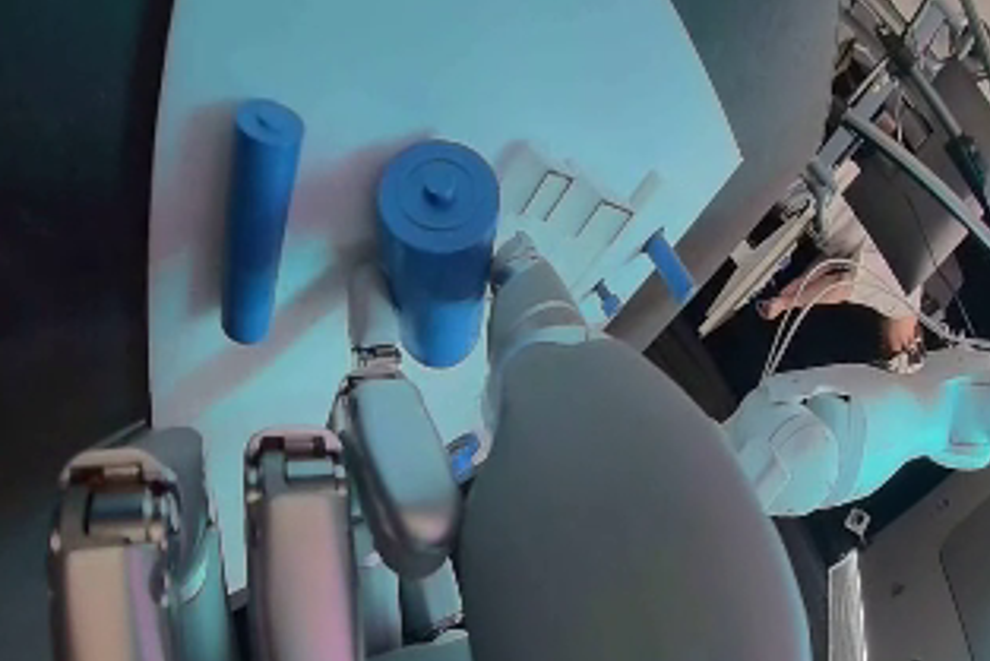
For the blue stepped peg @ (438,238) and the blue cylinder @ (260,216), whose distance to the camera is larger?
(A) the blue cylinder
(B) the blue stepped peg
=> (B)
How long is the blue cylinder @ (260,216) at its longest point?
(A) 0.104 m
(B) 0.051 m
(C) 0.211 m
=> (B)
